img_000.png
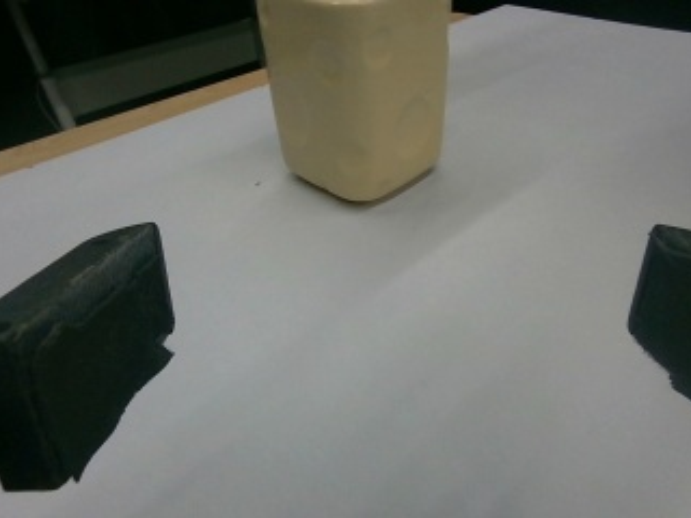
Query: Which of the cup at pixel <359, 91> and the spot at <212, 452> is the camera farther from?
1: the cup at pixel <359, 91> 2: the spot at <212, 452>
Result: 1
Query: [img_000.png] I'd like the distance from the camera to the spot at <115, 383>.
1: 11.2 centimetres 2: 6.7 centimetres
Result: 2
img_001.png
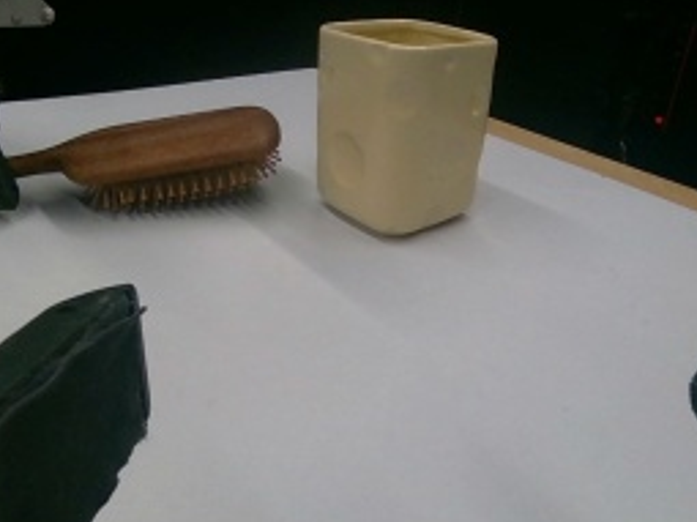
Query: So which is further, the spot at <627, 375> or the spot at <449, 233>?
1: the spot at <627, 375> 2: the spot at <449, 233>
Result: 2
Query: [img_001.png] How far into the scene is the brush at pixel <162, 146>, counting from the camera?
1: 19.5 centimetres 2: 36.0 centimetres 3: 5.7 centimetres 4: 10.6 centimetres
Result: 2
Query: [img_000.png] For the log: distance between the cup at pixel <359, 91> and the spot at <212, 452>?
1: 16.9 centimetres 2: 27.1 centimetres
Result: 1
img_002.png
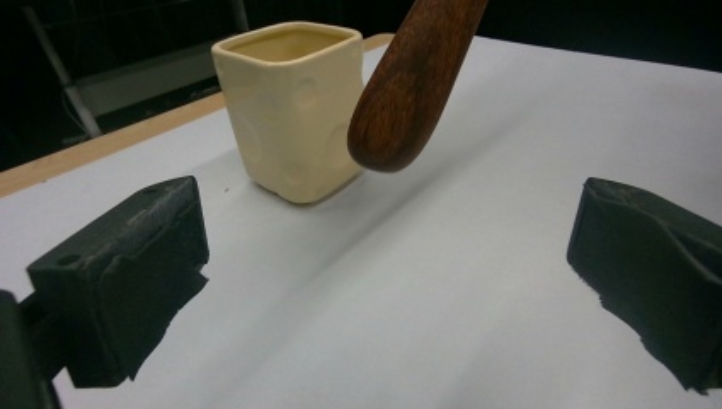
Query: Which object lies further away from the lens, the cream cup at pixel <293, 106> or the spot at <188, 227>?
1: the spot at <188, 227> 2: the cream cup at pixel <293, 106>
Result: 2
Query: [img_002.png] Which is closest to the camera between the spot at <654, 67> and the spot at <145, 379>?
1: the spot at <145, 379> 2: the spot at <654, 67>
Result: 1
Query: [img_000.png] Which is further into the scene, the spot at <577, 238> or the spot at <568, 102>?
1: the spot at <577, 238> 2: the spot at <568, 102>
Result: 2
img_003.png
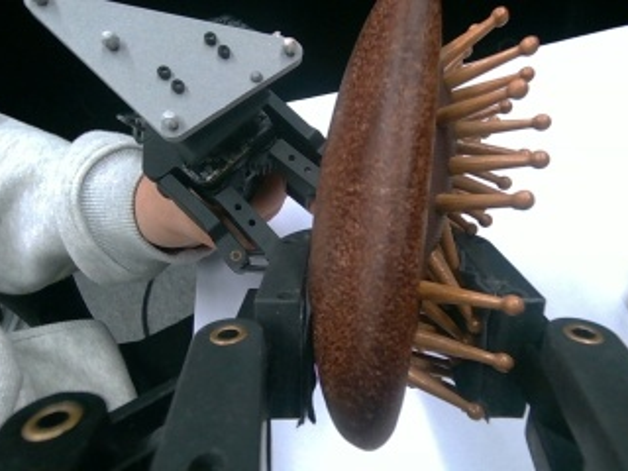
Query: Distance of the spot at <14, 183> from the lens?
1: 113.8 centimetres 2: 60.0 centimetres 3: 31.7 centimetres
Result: 3
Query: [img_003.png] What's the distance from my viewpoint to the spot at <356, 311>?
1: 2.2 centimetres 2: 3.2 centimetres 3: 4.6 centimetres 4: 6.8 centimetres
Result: 4
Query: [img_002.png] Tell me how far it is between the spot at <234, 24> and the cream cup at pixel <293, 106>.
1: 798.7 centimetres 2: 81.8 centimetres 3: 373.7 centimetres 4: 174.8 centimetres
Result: 4
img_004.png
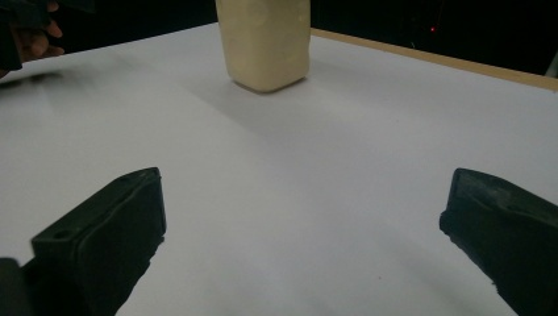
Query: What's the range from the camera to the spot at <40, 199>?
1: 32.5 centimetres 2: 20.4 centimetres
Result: 2
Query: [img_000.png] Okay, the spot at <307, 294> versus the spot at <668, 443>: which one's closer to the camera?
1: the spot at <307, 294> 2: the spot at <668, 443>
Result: 2
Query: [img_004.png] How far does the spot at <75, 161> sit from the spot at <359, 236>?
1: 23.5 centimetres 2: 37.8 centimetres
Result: 1
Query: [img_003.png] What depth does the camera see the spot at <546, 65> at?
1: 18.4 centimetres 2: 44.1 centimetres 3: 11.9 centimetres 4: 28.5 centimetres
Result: 2
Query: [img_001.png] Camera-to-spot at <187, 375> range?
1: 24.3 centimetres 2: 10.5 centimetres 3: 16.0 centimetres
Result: 1
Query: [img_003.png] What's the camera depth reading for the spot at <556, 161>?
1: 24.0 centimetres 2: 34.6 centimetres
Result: 2
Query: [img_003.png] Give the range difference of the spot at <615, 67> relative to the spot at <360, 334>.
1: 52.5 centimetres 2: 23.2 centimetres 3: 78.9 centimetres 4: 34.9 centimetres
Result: 4
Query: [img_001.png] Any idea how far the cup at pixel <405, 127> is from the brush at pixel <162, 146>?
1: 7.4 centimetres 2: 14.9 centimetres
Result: 2
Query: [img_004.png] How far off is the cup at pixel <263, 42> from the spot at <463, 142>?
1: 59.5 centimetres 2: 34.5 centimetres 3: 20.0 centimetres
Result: 3
